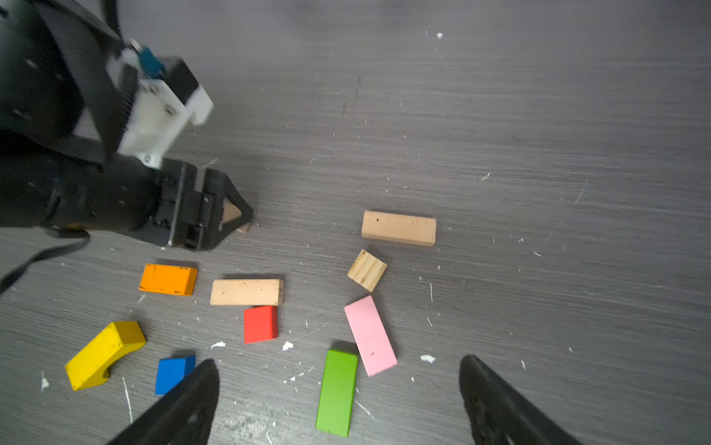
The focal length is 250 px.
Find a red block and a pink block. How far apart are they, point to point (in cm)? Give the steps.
Red block: at (260, 317), depth: about 24.8 cm
Pink block: at (361, 311), depth: about 23.7 cm
Gap in the image plane: about 10.0 cm
Depth gap = 24.8 - 23.7 = 1.1 cm
Total distance = sqrt(gap in the image plane^2 + depth gap^2) = sqrt(10.0^2 + 1.1^2) = 10.1 cm
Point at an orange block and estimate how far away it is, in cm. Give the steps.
Pixel: (171, 280)
Edges: (142, 277), (194, 282)
Span in pixels = sqrt((194 - 142)^2 + (282 - 277)^2) = 52 px
Physical span: about 6.0 cm
Distance = focal length * physical span / span in pixels = 250 * 6.0 / 52 = 28.8 cm
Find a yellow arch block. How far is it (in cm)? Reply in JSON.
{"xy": [122, 339], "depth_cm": 25.0}
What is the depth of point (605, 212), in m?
0.249
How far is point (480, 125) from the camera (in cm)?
29.7
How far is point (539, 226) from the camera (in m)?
0.253
